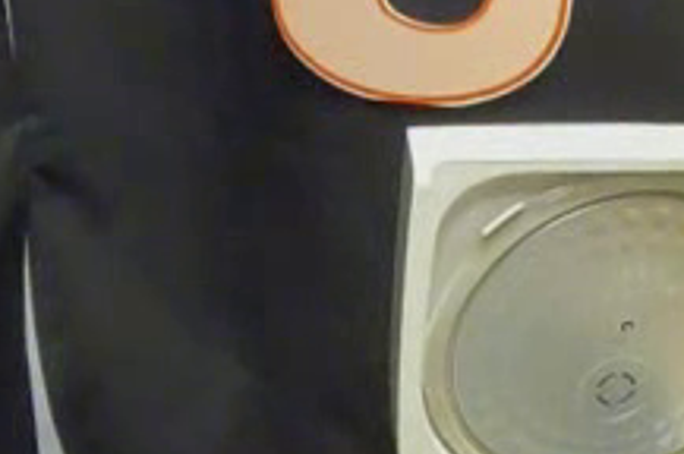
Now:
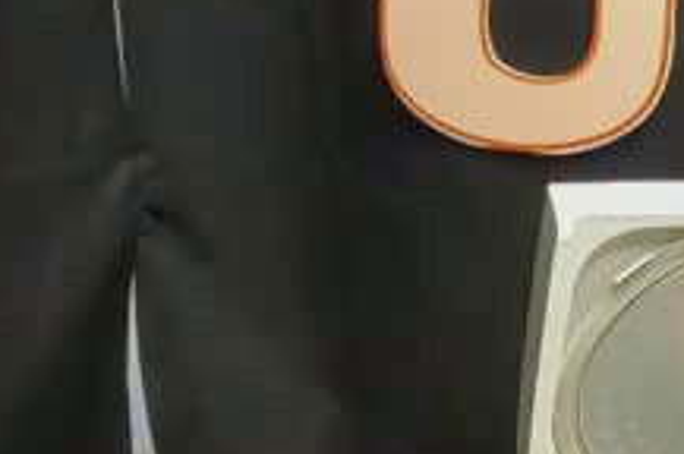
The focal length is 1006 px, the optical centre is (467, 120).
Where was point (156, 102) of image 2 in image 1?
[45, 62]
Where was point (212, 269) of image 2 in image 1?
[109, 232]
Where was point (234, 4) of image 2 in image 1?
out of view
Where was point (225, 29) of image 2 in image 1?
out of view
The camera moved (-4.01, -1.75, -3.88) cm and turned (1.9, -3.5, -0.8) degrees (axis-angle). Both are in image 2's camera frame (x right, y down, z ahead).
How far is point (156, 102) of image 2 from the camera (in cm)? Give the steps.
Match in image 1: (45, 62)
Lens distortion: too large to triangulate
Depth ≈ 99.3 cm
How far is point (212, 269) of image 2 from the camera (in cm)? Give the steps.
Match in image 1: (109, 232)
Lens distortion: too large to triangulate
Depth ≈ 100.6 cm
